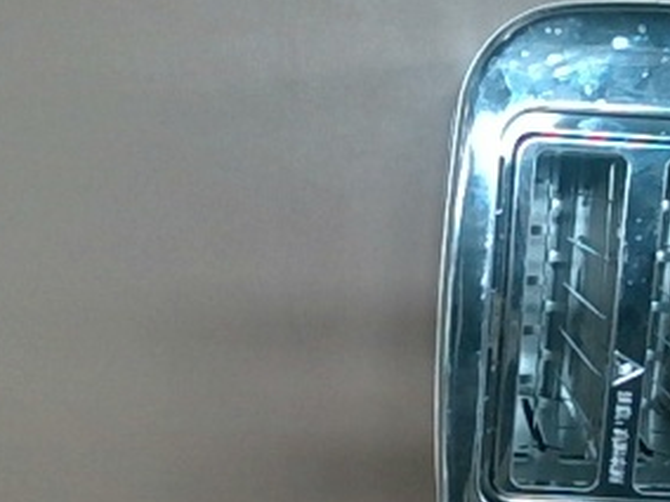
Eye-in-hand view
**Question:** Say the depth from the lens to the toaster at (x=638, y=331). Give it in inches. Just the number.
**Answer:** 14.3

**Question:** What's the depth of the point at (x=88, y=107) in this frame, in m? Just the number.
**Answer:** 0.562

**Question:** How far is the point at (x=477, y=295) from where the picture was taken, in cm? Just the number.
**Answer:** 36.7

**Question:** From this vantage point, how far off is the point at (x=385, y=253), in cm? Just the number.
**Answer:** 55.1

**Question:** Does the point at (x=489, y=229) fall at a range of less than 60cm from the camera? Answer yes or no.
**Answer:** yes

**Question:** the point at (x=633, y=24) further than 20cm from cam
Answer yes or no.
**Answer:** yes

